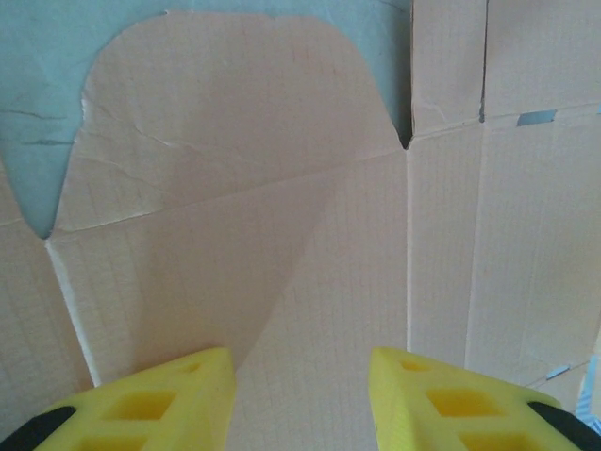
**Question:** Where along the depth axis is the surface at column 316, row 192, counting from the camera?
[A] 0.093 m [B] 0.045 m
**Answer:** A

**Question:** If I'm looking through this camera, how far away is the surface at column 60, row 239?
[A] 0.066 m [B] 0.036 m [C] 0.020 m
**Answer:** A

**Question:** What's the distance from my viewpoint to the surface at column 267, row 81?
[A] 0.378 m [B] 0.080 m [C] 0.174 m [D] 0.037 m
**Answer:** B

**Question:** Estimate depth: the surface at column 190, row 151.
[A] 0.213 m [B] 0.044 m [C] 0.075 m [D] 0.126 m
**Answer:** C

